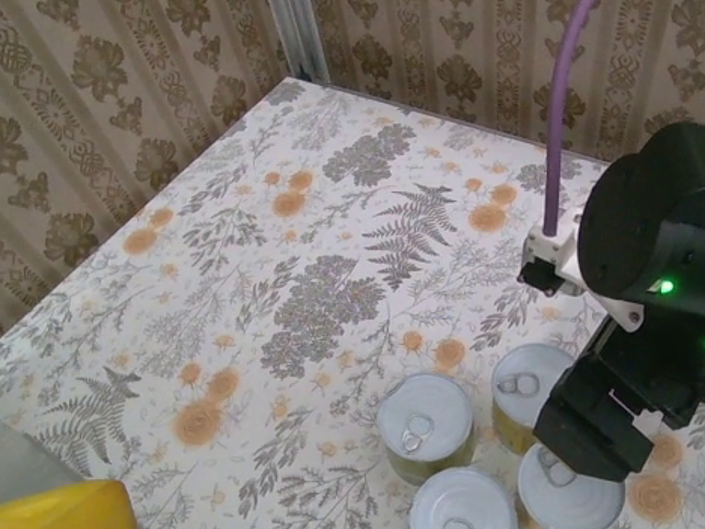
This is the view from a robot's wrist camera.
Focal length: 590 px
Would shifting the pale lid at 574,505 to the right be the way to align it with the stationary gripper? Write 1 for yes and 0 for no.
0
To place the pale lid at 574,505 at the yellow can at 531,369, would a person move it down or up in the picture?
up
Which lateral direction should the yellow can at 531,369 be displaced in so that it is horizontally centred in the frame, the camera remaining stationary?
left
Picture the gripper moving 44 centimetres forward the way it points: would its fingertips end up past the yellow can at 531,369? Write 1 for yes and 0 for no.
1
